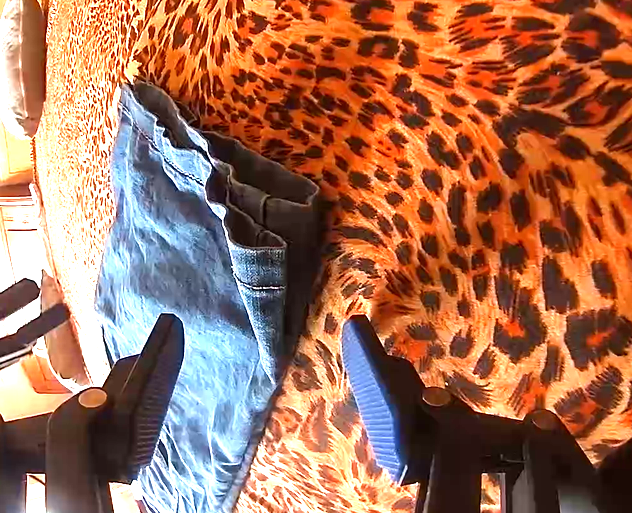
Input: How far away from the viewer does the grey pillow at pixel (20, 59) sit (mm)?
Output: 694
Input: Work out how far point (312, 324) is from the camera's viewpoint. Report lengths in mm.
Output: 222
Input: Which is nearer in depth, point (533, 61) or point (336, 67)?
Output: point (533, 61)
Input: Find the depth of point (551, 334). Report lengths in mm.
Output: 127
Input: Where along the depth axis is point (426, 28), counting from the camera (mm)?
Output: 132
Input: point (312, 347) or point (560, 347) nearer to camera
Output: point (560, 347)
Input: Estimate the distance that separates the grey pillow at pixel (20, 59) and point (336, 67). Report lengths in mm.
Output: 1031
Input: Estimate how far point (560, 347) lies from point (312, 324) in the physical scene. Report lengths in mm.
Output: 138
